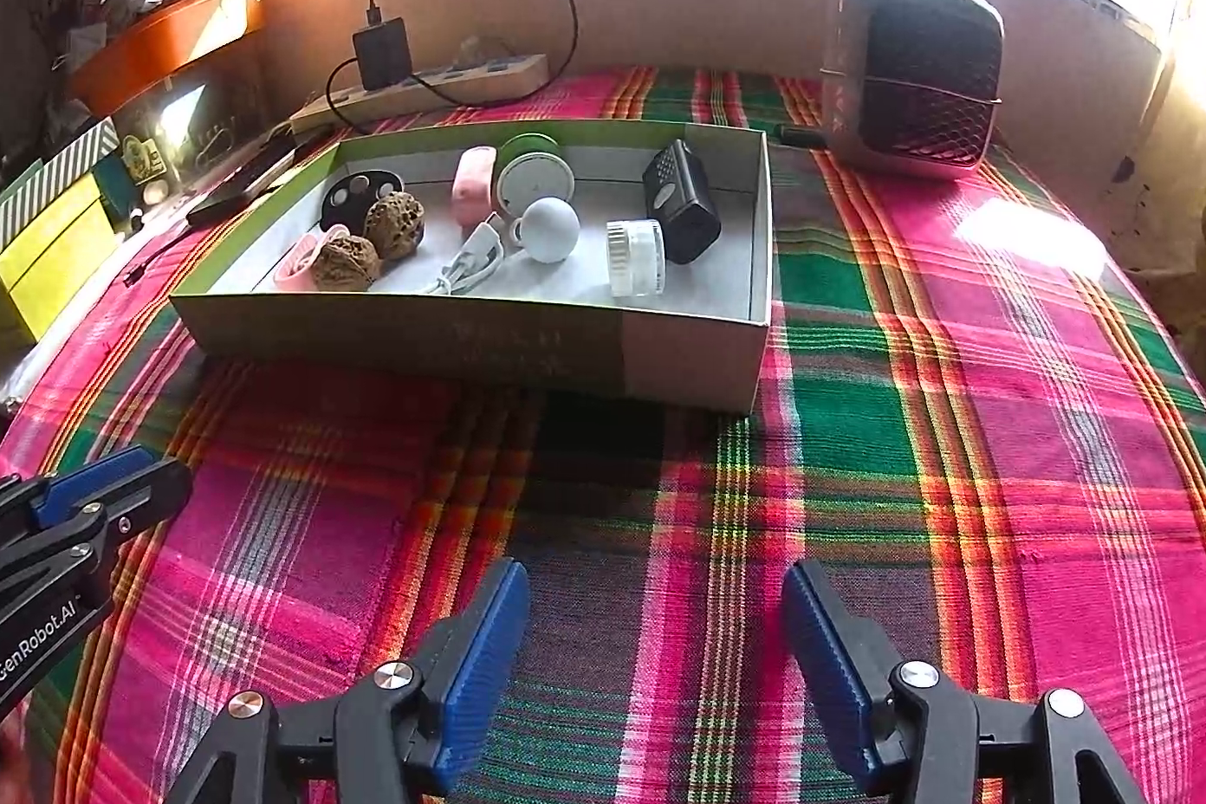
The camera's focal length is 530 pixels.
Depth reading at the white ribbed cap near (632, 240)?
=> 16.9 cm
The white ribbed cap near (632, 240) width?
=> 1.9 cm
